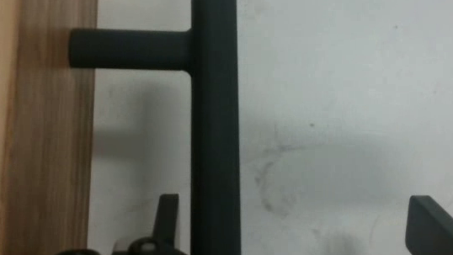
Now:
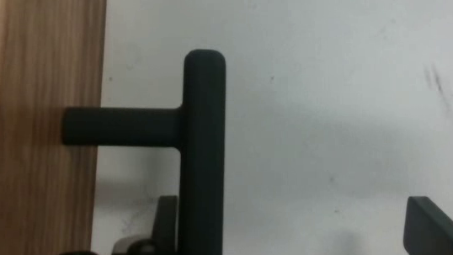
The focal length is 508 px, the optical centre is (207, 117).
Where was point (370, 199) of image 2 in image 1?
out of view
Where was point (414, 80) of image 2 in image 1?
out of view
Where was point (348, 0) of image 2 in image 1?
out of view
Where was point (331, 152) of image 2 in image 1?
out of view
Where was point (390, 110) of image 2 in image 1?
out of view
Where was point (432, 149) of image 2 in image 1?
out of view
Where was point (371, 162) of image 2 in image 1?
out of view
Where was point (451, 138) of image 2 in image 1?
out of view
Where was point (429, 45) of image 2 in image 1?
out of view
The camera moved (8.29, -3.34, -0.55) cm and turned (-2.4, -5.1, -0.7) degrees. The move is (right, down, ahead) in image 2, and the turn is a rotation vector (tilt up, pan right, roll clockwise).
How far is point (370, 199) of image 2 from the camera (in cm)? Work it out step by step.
Same point in image 1: out of view, so can't triangulate
Depth ~ 23.6 cm
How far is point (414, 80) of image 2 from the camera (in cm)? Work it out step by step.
Same point in image 1: out of view, so can't triangulate
Depth ~ 24.4 cm
